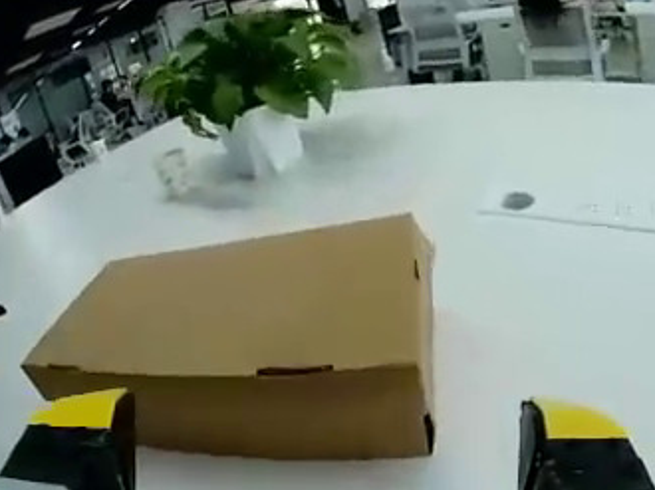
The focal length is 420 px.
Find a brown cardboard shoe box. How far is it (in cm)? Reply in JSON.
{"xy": [276, 346], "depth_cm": 21.6}
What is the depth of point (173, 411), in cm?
23.1
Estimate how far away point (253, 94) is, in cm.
65.4
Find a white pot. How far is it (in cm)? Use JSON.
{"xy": [262, 143], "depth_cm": 72.0}
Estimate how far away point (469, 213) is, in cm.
46.1
